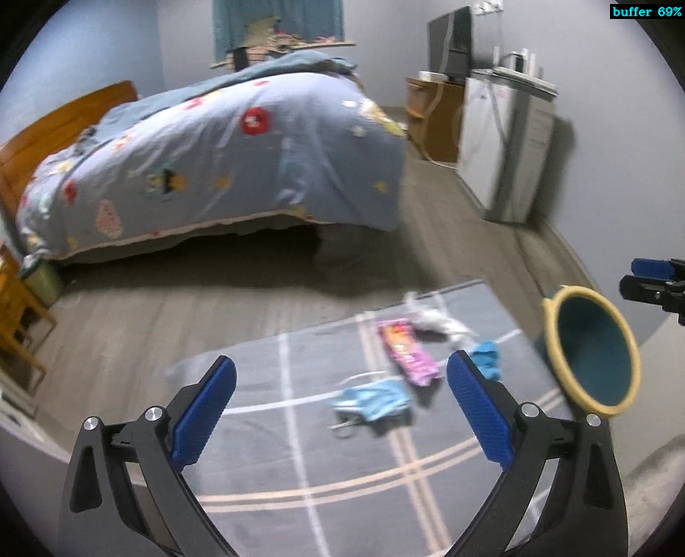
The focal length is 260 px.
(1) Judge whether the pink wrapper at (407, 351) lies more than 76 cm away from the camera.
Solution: no
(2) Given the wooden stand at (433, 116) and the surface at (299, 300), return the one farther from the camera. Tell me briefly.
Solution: The wooden stand at (433, 116) is further.
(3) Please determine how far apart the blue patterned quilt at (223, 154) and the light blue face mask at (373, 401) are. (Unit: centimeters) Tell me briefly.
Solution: It comes to 62.0 cm.
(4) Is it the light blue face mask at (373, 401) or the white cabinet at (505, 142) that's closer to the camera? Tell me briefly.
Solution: The light blue face mask is the nearer one.
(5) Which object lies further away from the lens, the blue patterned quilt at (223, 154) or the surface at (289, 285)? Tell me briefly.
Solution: Farther: the surface at (289, 285)
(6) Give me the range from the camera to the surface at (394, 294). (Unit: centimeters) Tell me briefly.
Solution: It's about 72.0 cm away.
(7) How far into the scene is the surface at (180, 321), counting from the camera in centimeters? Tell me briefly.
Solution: The surface at (180, 321) sits about 67.9 cm away.
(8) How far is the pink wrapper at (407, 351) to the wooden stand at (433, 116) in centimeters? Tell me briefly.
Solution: Somewhere around 140.4 cm.
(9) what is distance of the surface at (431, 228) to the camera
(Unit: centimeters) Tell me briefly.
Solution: The depth is 92.8 cm.
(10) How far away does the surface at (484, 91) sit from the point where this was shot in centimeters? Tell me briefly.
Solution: Roughly 71.3 cm.
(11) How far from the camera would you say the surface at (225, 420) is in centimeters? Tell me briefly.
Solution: It's 28.5 cm away.
